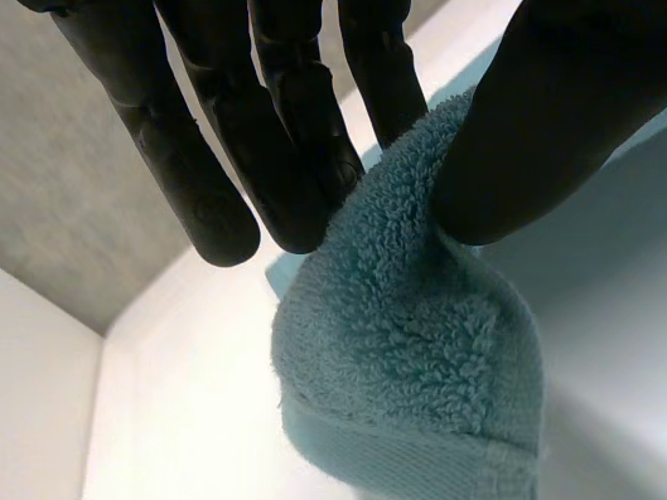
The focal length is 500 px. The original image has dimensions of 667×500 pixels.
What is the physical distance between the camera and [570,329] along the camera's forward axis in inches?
9.01

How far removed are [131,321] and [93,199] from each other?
6.61 inches

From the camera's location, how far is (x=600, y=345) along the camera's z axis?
0.214 metres

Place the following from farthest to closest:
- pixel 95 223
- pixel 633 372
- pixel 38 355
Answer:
pixel 95 223, pixel 38 355, pixel 633 372

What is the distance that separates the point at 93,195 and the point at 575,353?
622 mm

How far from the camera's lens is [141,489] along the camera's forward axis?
37.3 cm

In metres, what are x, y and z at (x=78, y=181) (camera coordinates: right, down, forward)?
(-0.326, -0.087, 0.649)

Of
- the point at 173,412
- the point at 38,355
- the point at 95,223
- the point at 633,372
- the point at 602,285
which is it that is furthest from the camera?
the point at 95,223

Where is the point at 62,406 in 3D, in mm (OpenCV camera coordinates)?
(-276, 160, 512)

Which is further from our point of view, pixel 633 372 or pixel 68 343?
pixel 68 343

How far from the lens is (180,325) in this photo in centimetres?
53.6

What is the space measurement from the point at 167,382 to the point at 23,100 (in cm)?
39.4

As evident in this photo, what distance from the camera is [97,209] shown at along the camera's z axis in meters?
0.667

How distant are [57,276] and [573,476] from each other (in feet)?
2.213

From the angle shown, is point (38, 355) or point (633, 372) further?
point (38, 355)

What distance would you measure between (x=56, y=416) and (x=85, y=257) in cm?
25.0

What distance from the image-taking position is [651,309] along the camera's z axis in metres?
0.213

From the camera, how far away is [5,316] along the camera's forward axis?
56.2 cm

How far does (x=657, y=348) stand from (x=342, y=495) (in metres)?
0.163

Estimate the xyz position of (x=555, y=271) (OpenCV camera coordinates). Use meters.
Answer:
(0.118, 0.011, 0.257)

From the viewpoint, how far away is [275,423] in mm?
320

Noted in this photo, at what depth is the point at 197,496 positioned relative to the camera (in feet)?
1.065
